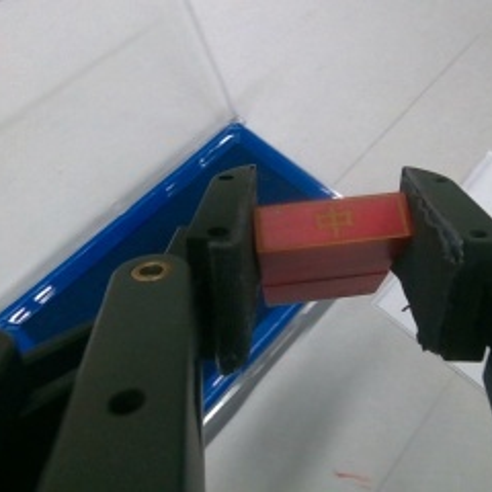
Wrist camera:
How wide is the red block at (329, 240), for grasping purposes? Around 0.034 m across.
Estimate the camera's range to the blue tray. The blue tray sits about 0.170 m away.
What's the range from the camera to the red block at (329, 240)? The camera is 0.099 m from the red block at (329, 240).
